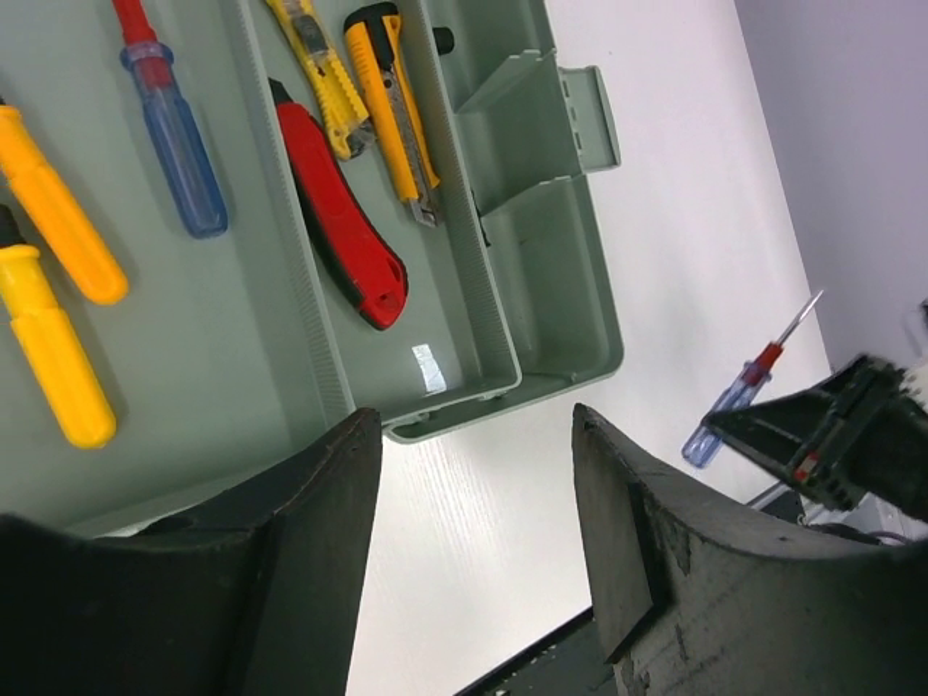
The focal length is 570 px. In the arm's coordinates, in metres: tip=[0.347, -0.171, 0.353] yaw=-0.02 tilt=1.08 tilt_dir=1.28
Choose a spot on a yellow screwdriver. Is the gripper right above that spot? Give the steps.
Yellow screwdriver: at (44, 329)
Where the gripper would land: (289, 427)
Gap right in the image ~ -0.122 m
Gap up in the image ~ 0.036 m
Image right, in the arm's axes = (cos(yaw), sin(yaw)) = (cos(-0.02), sin(-0.02)) = (1.000, -0.020)
Image up, in the arm's axes = (-sin(yaw), cos(yaw)) = (0.020, 1.000)
Move = gap right * image right + gap up * image up = -0.122 * (1.000, -0.020) + 0.036 * (0.020, 1.000) = (-0.121, 0.038) m
Target = tip + move = (0.347, -0.171) + (-0.121, 0.038) = (0.226, -0.133) m
Distance to move = sqrt((-0.121)**2 + 0.038**2) = 0.127 m
Lined up (within 0.02 m)? 0.127 >= 0.02, so no
